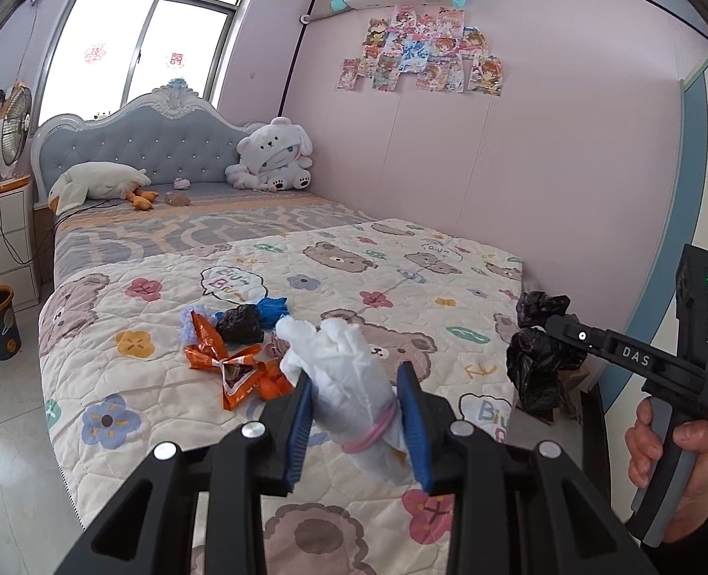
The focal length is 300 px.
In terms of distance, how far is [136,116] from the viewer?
131.8 cm

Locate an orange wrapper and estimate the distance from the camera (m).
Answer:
(225, 358), 0.360 m

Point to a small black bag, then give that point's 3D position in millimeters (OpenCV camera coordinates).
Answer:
(242,324), at (-167, 55, 423)

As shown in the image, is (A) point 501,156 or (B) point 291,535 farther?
(A) point 501,156

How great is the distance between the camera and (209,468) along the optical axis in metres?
0.06

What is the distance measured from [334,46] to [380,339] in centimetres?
250.5

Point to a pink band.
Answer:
(371, 434)

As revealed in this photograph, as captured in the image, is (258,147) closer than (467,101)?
No

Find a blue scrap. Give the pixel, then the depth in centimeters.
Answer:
(273, 307), 52.9 centimeters

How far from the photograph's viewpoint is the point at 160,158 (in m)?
1.59

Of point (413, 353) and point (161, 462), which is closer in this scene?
point (161, 462)

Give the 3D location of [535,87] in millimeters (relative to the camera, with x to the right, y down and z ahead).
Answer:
(1044, -1179, 1211)

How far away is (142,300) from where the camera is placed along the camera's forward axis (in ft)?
1.51

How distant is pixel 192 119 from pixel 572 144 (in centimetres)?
243.6

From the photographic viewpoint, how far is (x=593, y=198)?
1.19 m

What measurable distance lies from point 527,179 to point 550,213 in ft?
0.77

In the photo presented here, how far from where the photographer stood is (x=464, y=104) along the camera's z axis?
1.50 metres

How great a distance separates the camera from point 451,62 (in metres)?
1.45

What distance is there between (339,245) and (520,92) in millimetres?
1445

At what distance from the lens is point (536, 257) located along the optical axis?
147.5cm

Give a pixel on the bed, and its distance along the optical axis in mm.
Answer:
(405, 271), 973 mm

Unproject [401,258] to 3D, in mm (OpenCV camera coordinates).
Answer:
(183, -114, 1149)
